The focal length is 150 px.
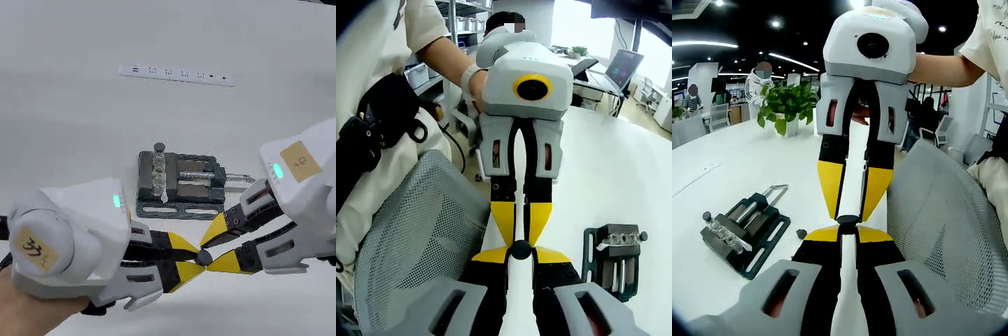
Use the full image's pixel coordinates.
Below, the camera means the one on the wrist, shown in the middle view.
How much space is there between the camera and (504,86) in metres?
0.098

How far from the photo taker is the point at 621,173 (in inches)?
12.33

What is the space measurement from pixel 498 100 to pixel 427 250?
23.4 cm

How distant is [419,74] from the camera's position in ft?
3.609

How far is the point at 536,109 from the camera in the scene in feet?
0.384

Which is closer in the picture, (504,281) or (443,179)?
(504,281)

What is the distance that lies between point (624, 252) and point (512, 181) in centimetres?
23.3

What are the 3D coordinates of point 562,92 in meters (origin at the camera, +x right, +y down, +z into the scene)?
(0.043, -0.059, 0.096)

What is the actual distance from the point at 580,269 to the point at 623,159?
13.81 inches

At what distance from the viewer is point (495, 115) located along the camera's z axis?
136mm

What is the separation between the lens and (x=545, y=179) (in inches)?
5.08

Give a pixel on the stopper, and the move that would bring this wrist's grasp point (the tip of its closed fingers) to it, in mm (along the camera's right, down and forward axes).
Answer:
(521, 249), offset (-1, 0, -8)

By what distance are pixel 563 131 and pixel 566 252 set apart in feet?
1.141

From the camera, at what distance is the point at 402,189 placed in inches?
6.41

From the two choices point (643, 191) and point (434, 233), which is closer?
point (434, 233)

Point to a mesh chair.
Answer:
(419, 232)

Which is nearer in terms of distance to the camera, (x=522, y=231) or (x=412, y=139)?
(x=412, y=139)

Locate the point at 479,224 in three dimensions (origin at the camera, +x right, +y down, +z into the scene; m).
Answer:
(-0.052, 0.112, 0.281)

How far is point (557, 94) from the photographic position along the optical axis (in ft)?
0.323
